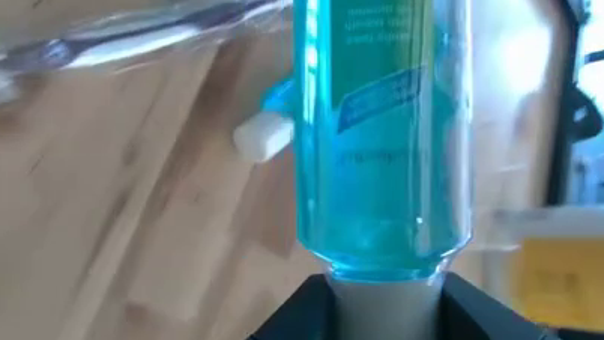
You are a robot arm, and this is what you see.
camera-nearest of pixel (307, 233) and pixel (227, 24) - Pixel (307, 233)
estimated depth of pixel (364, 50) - 7.5 centimeters
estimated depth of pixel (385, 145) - 7.4 centimeters
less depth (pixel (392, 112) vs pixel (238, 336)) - Pixel (392, 112)
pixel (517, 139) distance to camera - 48.2 centimeters
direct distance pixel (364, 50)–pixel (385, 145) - 1.5 centimeters
